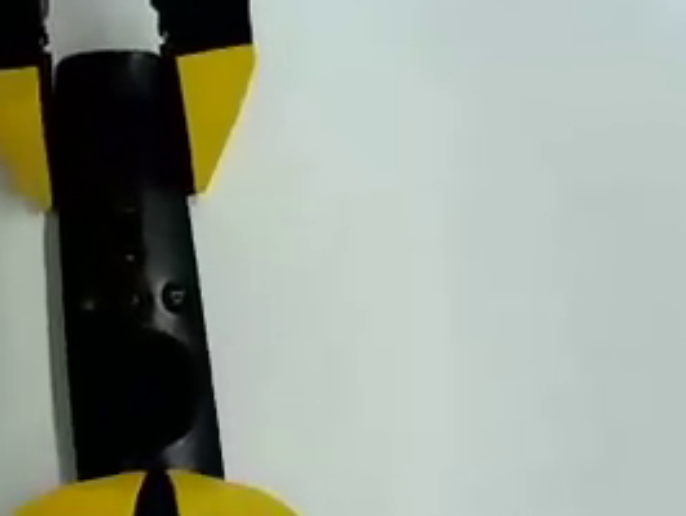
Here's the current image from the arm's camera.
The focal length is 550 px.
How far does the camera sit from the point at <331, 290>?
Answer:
168 millimeters
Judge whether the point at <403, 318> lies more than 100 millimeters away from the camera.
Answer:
Yes
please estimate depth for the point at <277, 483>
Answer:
144 millimeters
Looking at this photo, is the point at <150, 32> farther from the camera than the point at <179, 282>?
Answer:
Yes
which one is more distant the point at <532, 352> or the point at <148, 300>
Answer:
The point at <532, 352>
